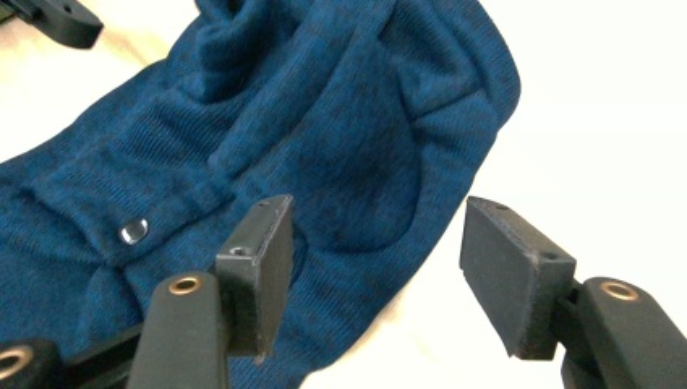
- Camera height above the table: 16 cm
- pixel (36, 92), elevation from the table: 0 cm
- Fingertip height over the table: 5 cm
